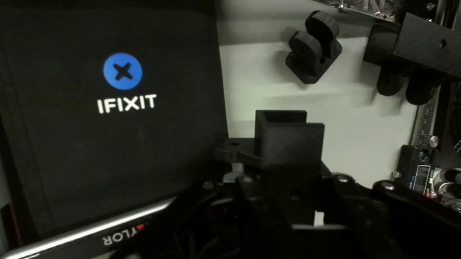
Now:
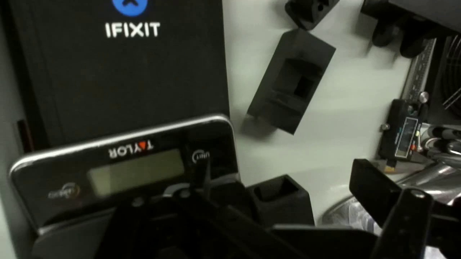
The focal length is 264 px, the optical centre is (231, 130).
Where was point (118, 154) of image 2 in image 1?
[113, 240]
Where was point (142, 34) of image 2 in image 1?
[138, 107]
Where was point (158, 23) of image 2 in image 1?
[154, 95]
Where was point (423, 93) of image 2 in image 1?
[432, 137]
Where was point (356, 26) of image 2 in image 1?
[359, 72]
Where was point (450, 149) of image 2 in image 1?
out of view
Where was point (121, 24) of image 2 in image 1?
[114, 99]
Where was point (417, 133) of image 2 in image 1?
[430, 180]
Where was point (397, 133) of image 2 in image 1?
[410, 182]
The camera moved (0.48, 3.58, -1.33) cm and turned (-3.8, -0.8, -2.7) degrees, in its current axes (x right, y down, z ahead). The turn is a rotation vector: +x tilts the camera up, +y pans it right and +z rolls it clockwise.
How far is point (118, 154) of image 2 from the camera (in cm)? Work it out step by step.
Same point in image 1: (113, 240)
Lens distortion: small
Corrected for the turn = (113, 240) rotated by (3.8, 0.8, 2.7) degrees = (116, 214)
Shift in y = 214 - 154 = 60 px
Pixels from centre = 214 - 130 = 84 px
Depth = (focal length * move down - pixels from centre * move ahead) / shift = (264 * 3.58 - 84 * (-1.33)) / 60 = (945.12 - (-111.72)) / 60 = 1056.84 / 60 = 17.6 cm
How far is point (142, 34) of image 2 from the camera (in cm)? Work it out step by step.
Same point in image 1: (138, 107)
Lens distortion: small
Corrected for the turn = (138, 107) rotated by (3.8, 0.8, 2.7) degrees = (143, 85)
Shift in y = 85 - 34 = 51 px
Pixels from centre = 85 - 130 = -45 px
Depth = (focal length * move down - pixels from centre * move ahead) / shift = (264 * 3.58 - (-45) * (-1.33)) / 51 = (945.12 - 59.85) / 51 = 885.27 / 51 = 17.4 cm
